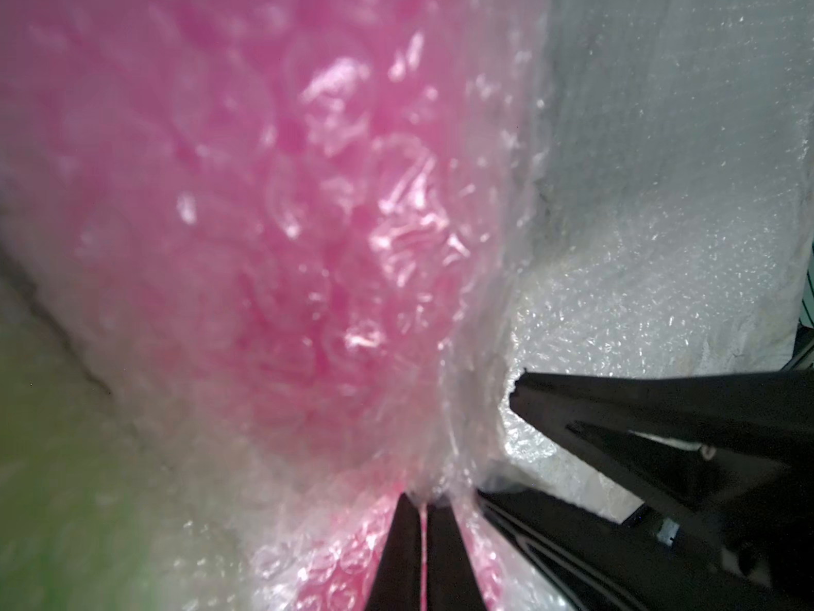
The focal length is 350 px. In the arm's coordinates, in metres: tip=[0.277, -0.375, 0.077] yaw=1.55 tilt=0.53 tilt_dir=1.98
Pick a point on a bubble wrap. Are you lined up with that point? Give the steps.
Bubble wrap: pixel (691, 113)
Where the gripper would land: (357, 401)
Error right in the image ≈ 0.208 m
Error up in the image ≈ 0.123 m
Image right, in the arm's axes = (cos(yaw), sin(yaw)) = (cos(1.55), sin(1.55)) = (0.021, 1.000)
Image up, in the arm's axes = (-sin(yaw), cos(yaw)) = (-1.000, 0.021)
Move = error right × image right + error up × image up = 0.208 × (0.021, 1.000) + 0.123 × (-1.000, 0.021) = (-0.119, 0.211) m
Goal = tip + move = (0.277, -0.375) + (-0.119, 0.211) = (0.158, -0.164) m
Length of the move = √((-0.119)² + 0.211²) = 0.242 m
Lined up (within 0.02 m)? 0.242 ≥ 0.02, so no
